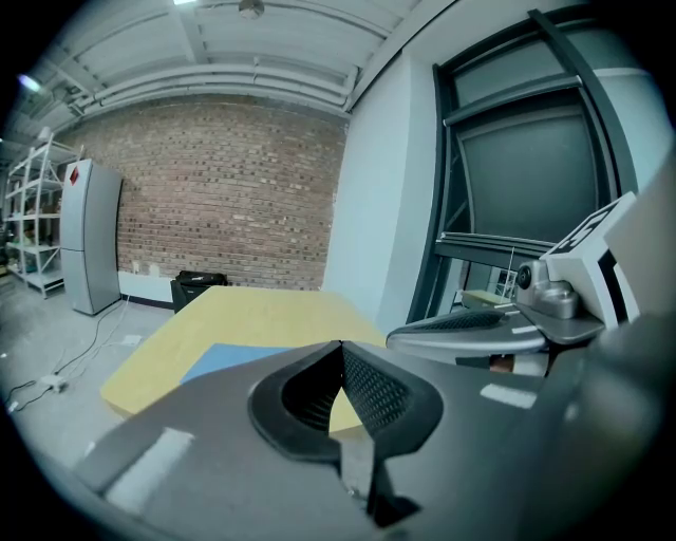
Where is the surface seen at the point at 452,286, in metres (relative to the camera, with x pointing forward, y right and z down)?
(4.537, 3.499, 0.672)

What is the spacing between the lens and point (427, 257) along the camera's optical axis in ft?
12.66

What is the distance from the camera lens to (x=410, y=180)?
3.46 meters

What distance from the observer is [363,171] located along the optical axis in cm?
529.3

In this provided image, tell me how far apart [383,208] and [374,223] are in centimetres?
52.8

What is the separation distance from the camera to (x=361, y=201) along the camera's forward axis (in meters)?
5.28

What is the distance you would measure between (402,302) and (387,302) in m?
0.51

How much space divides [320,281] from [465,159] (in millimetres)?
7769

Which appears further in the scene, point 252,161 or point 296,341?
point 252,161

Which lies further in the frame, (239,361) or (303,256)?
(303,256)

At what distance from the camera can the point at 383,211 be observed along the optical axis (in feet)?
13.48

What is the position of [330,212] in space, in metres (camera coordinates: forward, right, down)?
(7.745, -0.681, -2.668)

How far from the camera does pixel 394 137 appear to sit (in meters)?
3.75

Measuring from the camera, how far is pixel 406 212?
358.0 cm

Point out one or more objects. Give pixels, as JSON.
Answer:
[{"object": "blue notebook", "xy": [232, 359]}]

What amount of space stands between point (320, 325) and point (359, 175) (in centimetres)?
555.7

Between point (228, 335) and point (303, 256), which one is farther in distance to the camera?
point (303, 256)

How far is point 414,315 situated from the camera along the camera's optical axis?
411.8 cm
